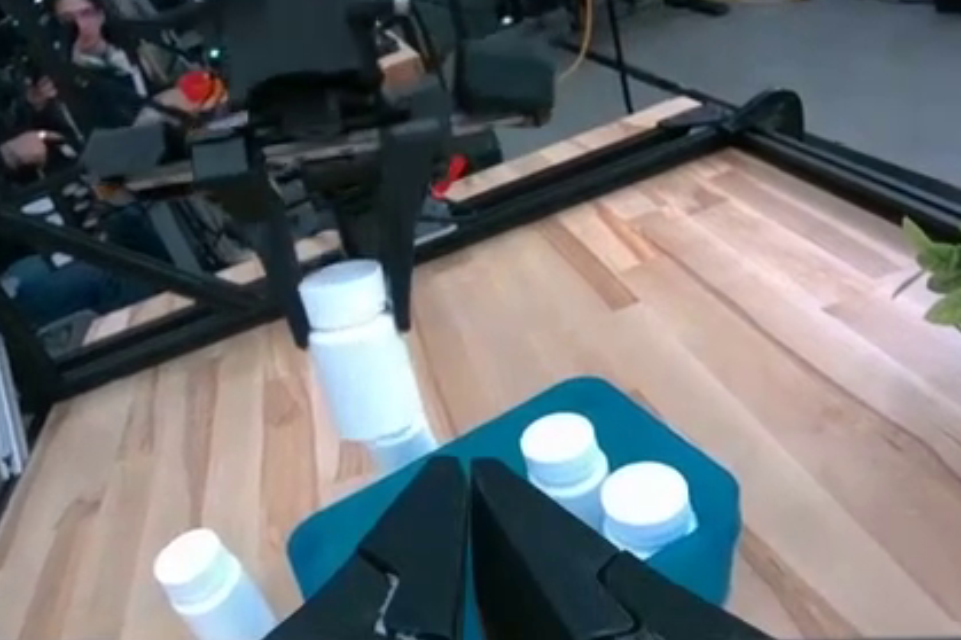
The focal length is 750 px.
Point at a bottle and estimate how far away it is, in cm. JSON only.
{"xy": [216, 599], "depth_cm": 37.9}
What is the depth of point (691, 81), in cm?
335.6
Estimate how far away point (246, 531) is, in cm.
49.6
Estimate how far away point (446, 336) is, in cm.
61.6
